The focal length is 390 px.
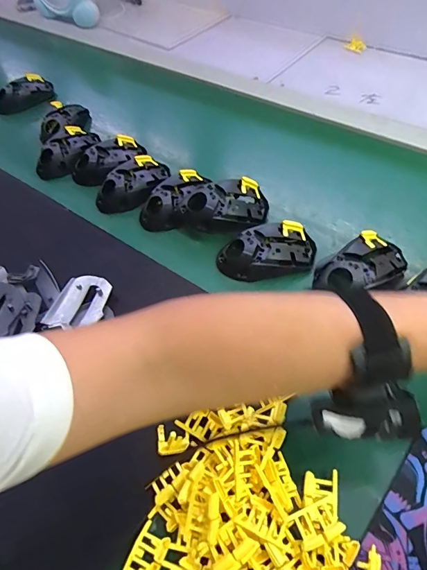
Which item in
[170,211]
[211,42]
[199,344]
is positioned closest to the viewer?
[199,344]

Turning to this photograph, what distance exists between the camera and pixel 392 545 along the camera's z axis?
294 mm

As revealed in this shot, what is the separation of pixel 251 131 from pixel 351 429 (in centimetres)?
96.6

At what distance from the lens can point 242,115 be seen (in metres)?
1.017

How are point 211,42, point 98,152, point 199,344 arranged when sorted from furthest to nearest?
point 211,42
point 98,152
point 199,344

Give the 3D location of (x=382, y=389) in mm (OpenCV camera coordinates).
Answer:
(113, 70, 259)

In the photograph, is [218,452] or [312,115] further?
[312,115]

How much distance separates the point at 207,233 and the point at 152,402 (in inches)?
12.23

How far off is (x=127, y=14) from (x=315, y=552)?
123.1 cm

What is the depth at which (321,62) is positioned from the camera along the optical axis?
0.775 meters

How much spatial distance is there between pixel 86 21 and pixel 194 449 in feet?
3.631

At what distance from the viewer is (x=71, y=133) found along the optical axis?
2.119 ft

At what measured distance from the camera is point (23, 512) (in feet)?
1.276

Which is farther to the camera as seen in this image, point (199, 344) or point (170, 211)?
point (170, 211)

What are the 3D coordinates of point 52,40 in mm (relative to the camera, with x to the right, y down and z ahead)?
(-382, -579, 916)

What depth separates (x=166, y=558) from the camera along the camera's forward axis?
1.002ft

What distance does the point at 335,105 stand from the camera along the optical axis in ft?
2.278

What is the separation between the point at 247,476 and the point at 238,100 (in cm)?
89.1

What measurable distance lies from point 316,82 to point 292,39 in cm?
53.5

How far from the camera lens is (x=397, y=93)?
27.25 inches

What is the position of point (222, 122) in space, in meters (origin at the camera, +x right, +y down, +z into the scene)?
(0.026, -0.458, 1.090)

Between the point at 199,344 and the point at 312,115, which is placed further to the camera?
the point at 312,115

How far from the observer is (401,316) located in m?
0.237
